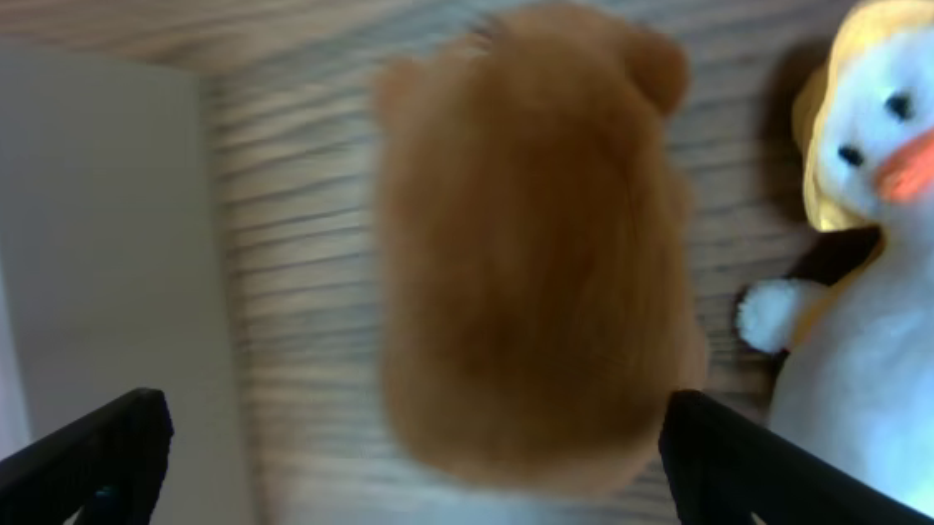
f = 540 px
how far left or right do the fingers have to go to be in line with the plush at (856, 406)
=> Probably 9.4 cm right.
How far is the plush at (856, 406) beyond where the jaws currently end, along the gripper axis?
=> 1.5 cm.
